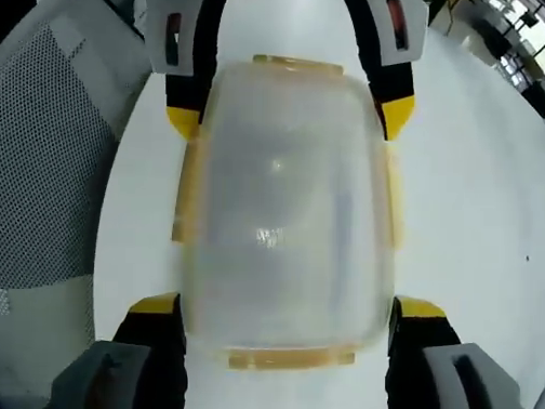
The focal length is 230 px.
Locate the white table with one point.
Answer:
[468,205]

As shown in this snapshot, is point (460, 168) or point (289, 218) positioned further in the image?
point (460, 168)

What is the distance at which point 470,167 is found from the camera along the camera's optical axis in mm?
218

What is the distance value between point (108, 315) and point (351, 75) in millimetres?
358

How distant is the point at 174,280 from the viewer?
0.539ft

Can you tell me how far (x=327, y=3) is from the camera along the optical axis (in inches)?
10.77

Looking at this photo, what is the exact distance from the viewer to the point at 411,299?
0.295 feet

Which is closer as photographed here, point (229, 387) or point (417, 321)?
point (417, 321)

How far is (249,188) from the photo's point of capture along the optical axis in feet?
0.544

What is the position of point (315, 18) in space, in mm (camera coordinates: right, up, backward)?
(61, 276, -254)

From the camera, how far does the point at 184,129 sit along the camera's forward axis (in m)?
0.123

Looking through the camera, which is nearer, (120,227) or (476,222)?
(120,227)

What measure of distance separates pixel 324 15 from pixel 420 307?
1.265 feet

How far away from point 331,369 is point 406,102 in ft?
0.675

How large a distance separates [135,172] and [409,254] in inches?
10.37

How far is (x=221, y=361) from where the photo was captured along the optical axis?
0.152 metres

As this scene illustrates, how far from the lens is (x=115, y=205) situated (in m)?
0.173

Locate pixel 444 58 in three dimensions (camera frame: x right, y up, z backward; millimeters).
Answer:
(330, 279, -279)
